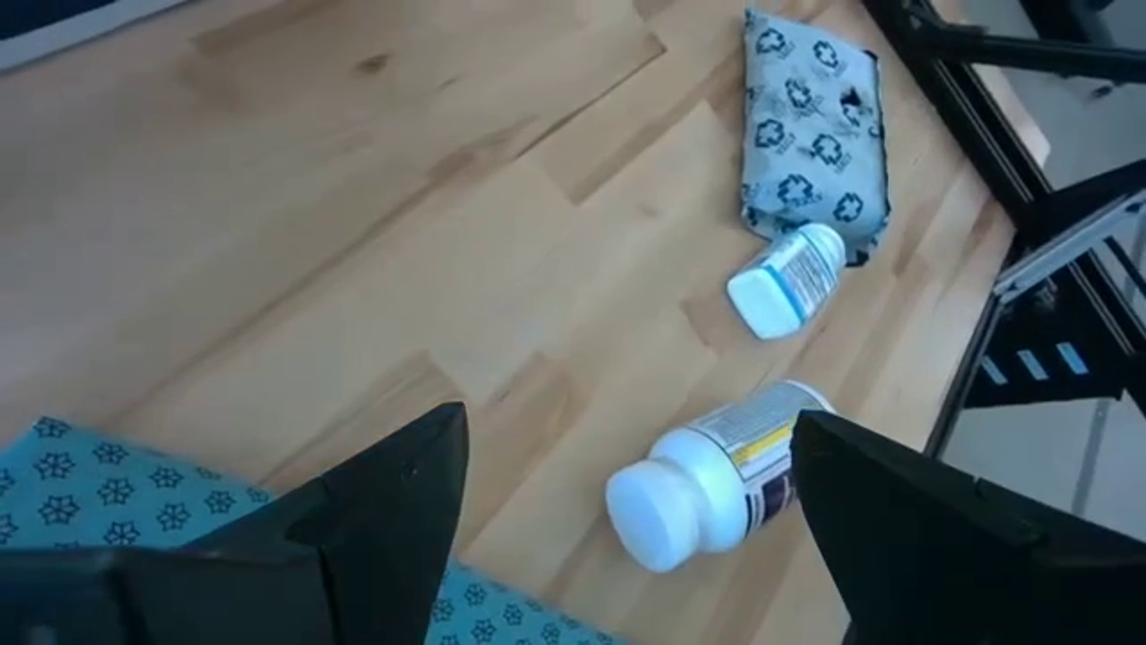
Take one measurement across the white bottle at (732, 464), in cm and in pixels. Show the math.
Real span ≈ 13.7 cm
Edge pixels: (627, 547), (820, 396)
Span in pixels = sqrt((820 - 627)^2 + (547 - 396)^2) = 245 px
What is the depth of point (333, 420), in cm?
26.3
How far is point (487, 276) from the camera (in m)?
0.314
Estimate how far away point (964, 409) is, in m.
0.526
